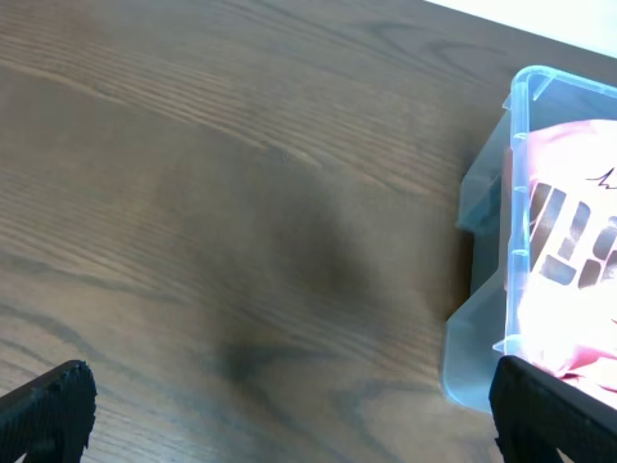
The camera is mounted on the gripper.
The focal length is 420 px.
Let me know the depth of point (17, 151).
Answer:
38.8 centimetres
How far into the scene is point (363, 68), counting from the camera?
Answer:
52.0 centimetres
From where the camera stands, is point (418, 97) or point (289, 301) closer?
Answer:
point (289, 301)
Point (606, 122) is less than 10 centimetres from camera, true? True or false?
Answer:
false
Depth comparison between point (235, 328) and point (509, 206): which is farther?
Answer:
point (235, 328)
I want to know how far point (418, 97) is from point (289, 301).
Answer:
30.6 centimetres
